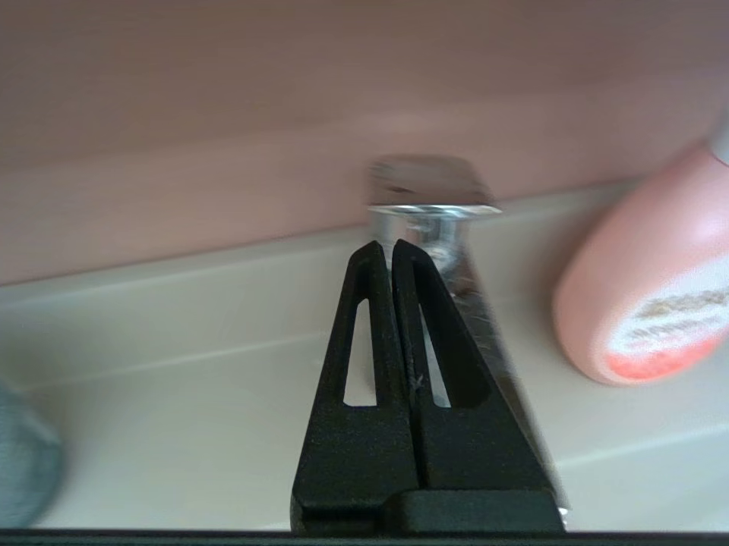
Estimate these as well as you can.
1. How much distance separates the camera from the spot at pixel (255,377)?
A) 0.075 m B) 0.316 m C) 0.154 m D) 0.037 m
B)
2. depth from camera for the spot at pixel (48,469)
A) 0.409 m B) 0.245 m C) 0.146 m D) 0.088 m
B)
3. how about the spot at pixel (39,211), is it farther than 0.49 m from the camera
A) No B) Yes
A)
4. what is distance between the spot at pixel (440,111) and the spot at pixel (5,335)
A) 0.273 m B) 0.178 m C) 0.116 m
A)
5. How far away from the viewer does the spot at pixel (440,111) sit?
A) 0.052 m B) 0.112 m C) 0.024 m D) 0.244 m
D)
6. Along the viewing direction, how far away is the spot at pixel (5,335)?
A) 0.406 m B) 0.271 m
B)
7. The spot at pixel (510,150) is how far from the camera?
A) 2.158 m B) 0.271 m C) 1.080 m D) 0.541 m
B)
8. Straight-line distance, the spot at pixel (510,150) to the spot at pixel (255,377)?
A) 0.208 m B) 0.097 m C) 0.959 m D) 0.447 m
A)
